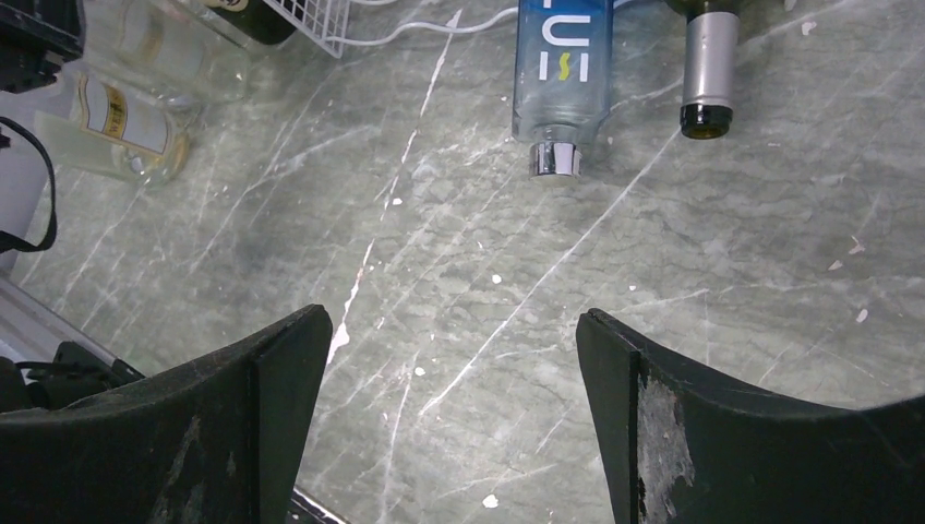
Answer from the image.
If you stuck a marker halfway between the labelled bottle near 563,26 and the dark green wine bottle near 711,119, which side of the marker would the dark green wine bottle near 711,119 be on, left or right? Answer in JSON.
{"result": "right"}
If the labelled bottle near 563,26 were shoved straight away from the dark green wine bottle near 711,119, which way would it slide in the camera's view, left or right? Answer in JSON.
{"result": "left"}
